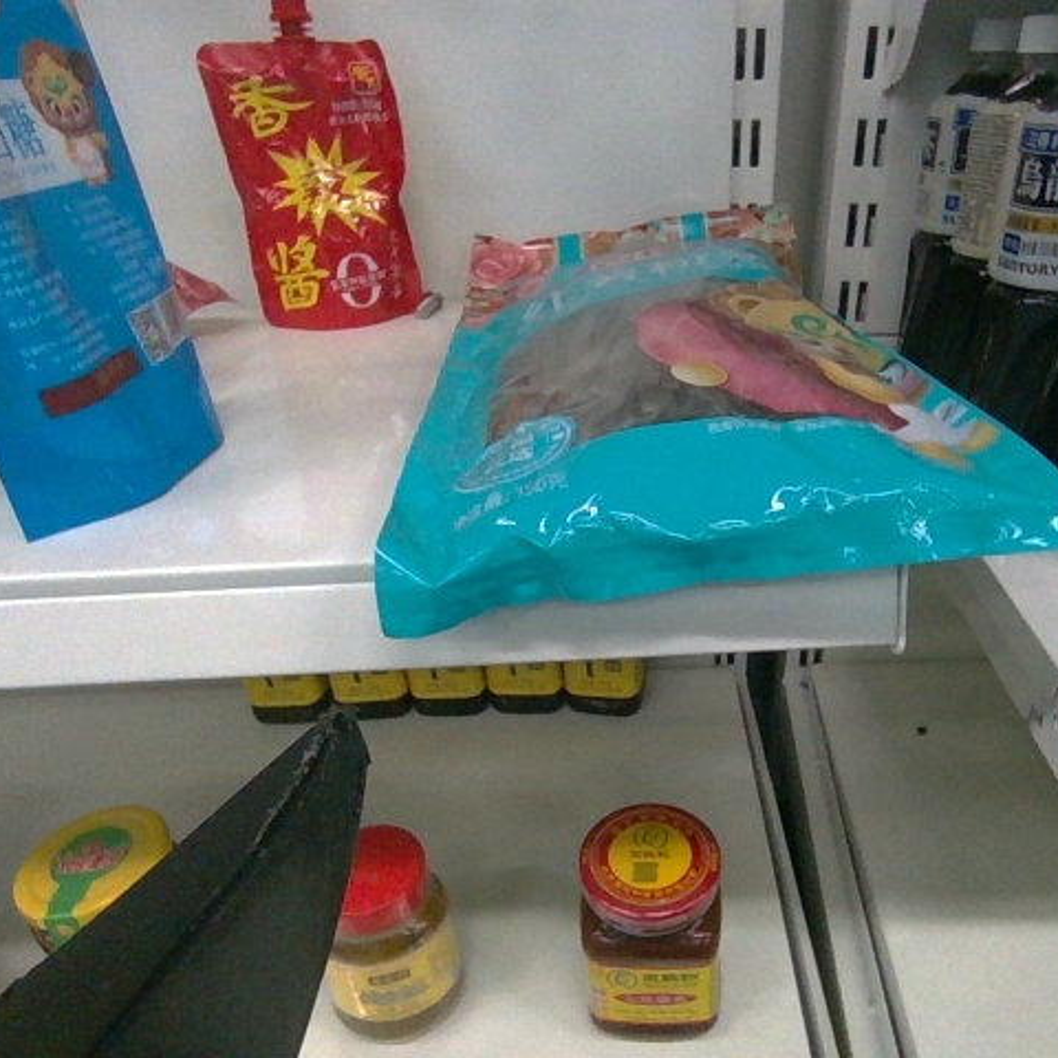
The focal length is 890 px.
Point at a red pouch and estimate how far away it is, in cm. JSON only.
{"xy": [303, 104], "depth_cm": 47.1}
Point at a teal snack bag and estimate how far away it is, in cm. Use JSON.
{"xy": [42, 270], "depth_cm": 28.1}
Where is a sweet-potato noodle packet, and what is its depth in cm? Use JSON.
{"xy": [651, 419], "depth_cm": 28.1}
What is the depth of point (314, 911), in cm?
8.6
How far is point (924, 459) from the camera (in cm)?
26.8
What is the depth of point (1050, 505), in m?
0.248
